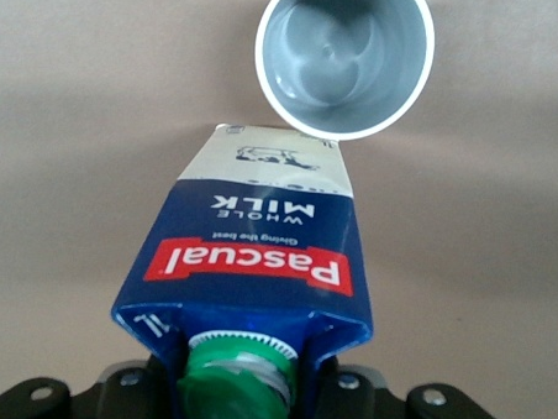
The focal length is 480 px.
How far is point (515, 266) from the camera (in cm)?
34.8
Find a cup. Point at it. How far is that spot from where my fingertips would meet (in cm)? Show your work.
Where the fingertips would meet: at (249, 359), depth ≈ 16.4 cm
Cup: at (343, 51), depth ≈ 30.5 cm
Forward = object depth − fingertip depth = 30.5 − 16.4 = 14.1 cm
Right of the fingertips ≈ 5.1 cm
Down from the fingertips ≈ -14.3 cm
Total distance = √(forward² + right² + down²) = √(14.1² + 5.1² + (-14.3)²) = 20.7 cm
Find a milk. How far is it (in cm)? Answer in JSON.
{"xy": [252, 253], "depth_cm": 13.2}
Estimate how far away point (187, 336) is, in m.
0.120
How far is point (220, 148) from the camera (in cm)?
20.8
